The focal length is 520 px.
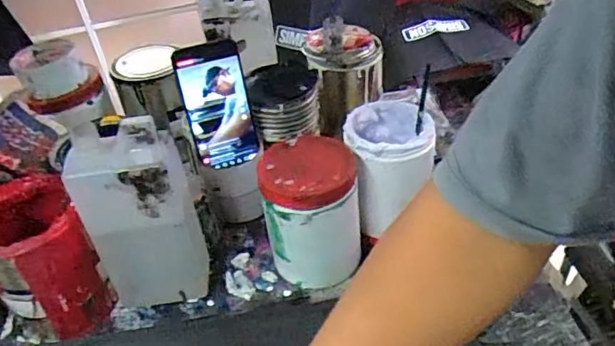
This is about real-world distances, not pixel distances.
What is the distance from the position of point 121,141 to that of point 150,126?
1.39 inches

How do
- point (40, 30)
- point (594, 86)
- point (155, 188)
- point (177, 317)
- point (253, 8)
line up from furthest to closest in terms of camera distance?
1. point (40, 30)
2. point (253, 8)
3. point (177, 317)
4. point (155, 188)
5. point (594, 86)

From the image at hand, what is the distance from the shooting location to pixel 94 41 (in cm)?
203.8

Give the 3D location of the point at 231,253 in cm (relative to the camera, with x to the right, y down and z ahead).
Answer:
(-9.1, 9.7, 63.3)

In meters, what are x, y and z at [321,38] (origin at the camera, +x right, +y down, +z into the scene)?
(0.021, -0.199, 0.762)

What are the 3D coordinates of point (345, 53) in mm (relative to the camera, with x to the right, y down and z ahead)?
(54, -166, 716)

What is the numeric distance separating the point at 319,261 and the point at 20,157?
14.17 inches

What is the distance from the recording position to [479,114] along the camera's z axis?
1.029 feet

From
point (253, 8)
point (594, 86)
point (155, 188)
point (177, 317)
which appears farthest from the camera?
point (253, 8)

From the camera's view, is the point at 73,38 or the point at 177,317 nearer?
the point at 177,317

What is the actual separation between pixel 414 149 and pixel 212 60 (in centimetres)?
24.9

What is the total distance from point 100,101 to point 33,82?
0.264 feet

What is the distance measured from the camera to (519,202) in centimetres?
29.4

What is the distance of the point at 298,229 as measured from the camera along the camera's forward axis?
1.705 ft

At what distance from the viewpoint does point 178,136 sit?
2.506ft

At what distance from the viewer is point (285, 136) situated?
679 millimetres

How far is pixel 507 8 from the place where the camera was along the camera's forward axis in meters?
2.04

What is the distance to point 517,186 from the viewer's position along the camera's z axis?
28.8cm

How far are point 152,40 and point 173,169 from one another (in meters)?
1.98

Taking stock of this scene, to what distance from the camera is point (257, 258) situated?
627mm

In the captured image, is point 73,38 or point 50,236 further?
point 73,38

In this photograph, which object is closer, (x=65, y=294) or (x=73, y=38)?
(x=65, y=294)

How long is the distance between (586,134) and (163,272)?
439 mm
